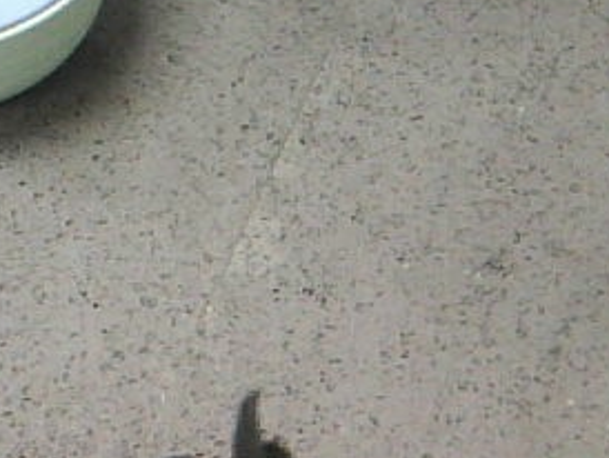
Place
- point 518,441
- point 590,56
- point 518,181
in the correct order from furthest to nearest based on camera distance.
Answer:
point 590,56 > point 518,181 > point 518,441

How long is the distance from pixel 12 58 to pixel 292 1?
13.1 cm

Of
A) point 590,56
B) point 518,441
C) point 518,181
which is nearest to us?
point 518,441

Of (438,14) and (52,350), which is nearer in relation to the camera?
(52,350)

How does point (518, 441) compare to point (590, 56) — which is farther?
point (590, 56)

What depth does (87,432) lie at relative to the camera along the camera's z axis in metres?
0.324

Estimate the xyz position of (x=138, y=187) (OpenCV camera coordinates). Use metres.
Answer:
(-0.058, -0.015, 0.382)

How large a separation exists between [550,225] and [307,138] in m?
0.090

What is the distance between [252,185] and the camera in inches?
15.15

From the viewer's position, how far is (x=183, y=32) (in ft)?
1.410

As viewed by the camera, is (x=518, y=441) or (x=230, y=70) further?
(x=230, y=70)

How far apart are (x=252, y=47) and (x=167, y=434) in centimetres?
16.8

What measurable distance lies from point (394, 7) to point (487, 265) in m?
0.127

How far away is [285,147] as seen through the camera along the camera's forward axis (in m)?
0.396

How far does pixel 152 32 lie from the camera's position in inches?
16.89

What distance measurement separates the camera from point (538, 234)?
0.380m

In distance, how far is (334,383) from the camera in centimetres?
34.0

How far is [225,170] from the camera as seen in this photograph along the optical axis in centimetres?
38.9

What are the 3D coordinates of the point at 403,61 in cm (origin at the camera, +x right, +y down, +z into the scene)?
(3.8, -6.4, 42.6)

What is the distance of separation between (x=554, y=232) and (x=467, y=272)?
36mm

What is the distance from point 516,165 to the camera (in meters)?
0.398

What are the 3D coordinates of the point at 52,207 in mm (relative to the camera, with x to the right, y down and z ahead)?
(-87, -7, 374)
